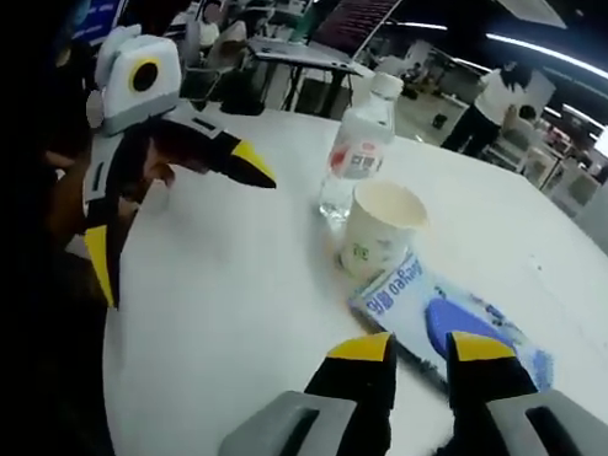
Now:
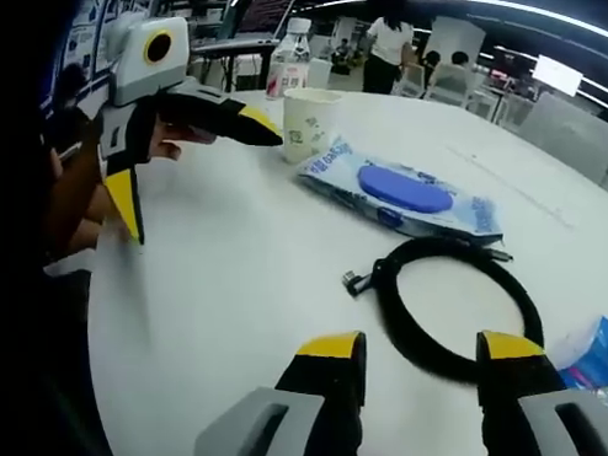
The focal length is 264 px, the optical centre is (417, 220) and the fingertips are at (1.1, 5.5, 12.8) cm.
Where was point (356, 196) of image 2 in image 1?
[425, 363]
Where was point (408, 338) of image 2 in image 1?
out of view
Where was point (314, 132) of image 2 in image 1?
[385, 254]
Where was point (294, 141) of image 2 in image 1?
[358, 255]
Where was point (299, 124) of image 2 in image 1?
[368, 241]
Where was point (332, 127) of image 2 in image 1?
[407, 244]
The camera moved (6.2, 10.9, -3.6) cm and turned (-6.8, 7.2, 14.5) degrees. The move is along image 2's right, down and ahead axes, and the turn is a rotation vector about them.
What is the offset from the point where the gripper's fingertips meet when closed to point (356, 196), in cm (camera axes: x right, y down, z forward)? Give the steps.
In image 1: (425, 363)
Lens distortion: too large to triangulate
Estimated depth ≈ 23.2 cm
Right of the camera ≈ -5.5 cm
Down from the camera ≈ -2.2 cm
Offset = (right, down, depth) − fingertips = (-5.5, -2.2, 23.2) − (1.1, 5.5, 12.8) = (-6.6, -7.7, 10.4) cm
Between the fingers? no
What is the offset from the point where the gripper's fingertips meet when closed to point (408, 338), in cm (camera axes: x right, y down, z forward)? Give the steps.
In image 1: out of view, so can't triangulate
Estimated depth ≈ 14.5 cm
Right of the camera ≈ -0.6 cm
Down from the camera ≈ 7.0 cm
Offset = (right, down, depth) − fingertips = (-0.6, 7.0, 14.5) − (1.1, 5.5, 12.8) = (-1.7, 1.5, 1.7) cm
Between the fingers? no
